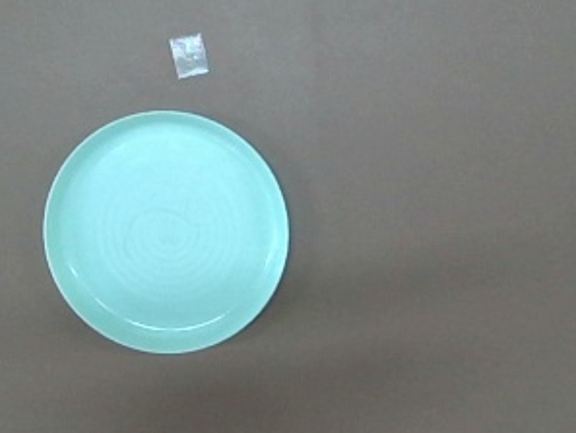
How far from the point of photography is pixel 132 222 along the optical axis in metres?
0.58

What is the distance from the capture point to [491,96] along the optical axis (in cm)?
58.6

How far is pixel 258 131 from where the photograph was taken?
0.58m

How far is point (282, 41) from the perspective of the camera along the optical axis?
1.883 feet

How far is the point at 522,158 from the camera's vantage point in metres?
0.59

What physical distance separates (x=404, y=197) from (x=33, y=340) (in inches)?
12.36

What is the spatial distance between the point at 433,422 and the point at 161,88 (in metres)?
0.34

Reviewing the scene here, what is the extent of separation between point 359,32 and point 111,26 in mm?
187

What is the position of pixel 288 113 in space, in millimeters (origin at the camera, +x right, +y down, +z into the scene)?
(0, -78, 580)

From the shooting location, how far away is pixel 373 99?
58.2 centimetres

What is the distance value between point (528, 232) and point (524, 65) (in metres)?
0.13

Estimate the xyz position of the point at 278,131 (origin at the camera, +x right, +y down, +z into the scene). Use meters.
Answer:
(-0.008, -0.065, 0.581)

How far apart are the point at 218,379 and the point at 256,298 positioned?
0.254 feet

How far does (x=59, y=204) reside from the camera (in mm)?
569

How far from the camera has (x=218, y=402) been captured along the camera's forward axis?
0.60 m

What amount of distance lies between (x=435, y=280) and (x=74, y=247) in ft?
0.93

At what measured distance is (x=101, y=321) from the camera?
22.65 inches

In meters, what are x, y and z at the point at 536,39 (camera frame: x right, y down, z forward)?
(0.189, -0.134, 0.583)
